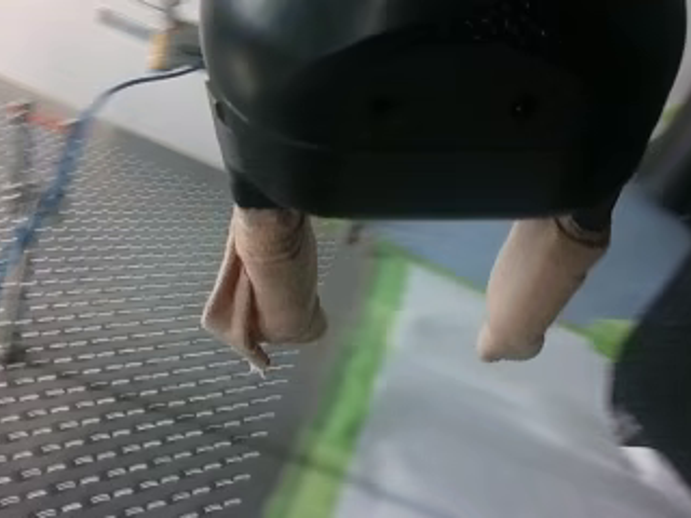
is point <158, 247> behind point <5, 37> depth-wise
(A) No
(B) Yes
=> (A)
Compared with point <478, 275>, is point <178, 452> farther from the camera?
(A) No
(B) Yes
=> (A)
Is point <359, 406> in excess of 20 cm from the lens?
(A) Yes
(B) No
=> (A)
Which is the more distant of point <98, 355> and point <39, 96>?
(A) point <39, 96>
(B) point <98, 355>
=> (A)
